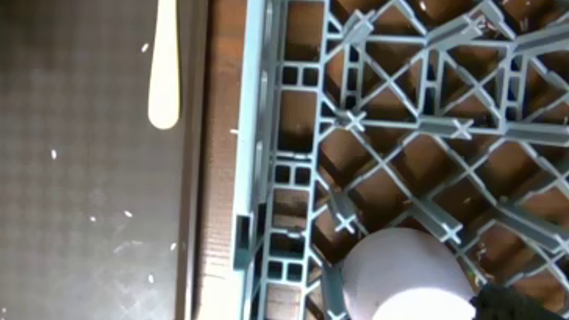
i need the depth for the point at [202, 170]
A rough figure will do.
Its depth is about 0.37 m.
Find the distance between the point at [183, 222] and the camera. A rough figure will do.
Approximately 0.37 m.
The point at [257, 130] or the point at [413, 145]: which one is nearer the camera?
Should be the point at [257, 130].
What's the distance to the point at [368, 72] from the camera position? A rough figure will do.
About 0.35 m.
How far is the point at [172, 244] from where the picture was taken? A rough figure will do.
0.37 m from the camera.
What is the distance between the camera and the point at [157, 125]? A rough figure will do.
Estimated at 0.36 m.
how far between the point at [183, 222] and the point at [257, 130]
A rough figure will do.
Best guess: 0.13 m.
